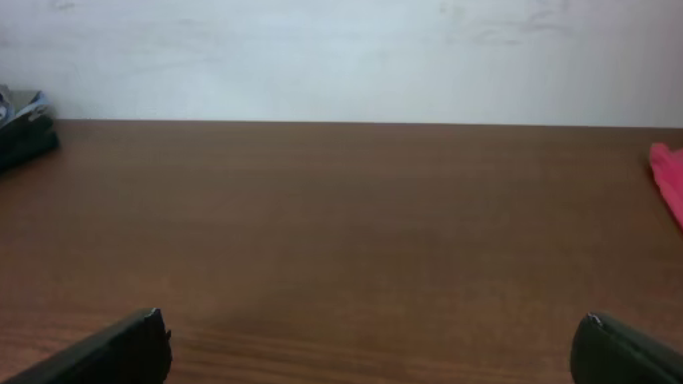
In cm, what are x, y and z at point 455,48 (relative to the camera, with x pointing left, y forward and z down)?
(-14.8, 54.8, -18.6)

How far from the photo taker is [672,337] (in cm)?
28.0

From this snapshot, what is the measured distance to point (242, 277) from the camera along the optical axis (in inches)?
14.57

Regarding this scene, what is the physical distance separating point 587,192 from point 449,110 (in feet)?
0.73

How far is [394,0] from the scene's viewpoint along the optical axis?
531mm

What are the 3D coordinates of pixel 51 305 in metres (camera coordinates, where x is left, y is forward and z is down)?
(0.229, 0.361, 0.090)

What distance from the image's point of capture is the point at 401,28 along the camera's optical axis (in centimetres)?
54.8

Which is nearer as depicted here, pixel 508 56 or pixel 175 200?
pixel 175 200

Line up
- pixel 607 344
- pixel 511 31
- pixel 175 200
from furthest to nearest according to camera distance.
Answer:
pixel 511 31 > pixel 175 200 > pixel 607 344

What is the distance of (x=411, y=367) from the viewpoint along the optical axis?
28.3 cm

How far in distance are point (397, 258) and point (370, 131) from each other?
0.27 meters

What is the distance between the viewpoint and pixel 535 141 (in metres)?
0.54

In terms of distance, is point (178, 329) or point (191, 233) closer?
point (178, 329)

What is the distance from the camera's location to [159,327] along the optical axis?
3.79 inches

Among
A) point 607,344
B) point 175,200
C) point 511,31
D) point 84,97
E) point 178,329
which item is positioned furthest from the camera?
point 84,97

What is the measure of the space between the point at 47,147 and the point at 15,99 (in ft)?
0.32

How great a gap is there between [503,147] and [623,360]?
0.49 meters

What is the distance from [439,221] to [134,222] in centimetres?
30.5

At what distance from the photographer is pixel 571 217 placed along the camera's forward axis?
40.2cm

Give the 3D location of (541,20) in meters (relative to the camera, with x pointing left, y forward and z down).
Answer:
(-0.247, 0.507, -0.210)

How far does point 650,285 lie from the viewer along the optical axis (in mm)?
321

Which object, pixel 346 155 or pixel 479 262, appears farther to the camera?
pixel 346 155

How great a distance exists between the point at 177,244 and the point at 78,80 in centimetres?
43.0
